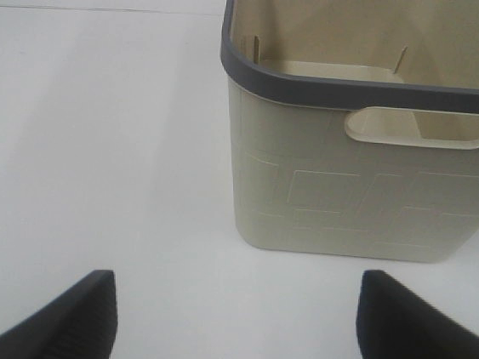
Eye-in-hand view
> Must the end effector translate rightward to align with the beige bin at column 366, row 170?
yes
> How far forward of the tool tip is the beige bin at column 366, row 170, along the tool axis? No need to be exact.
about 7 inches
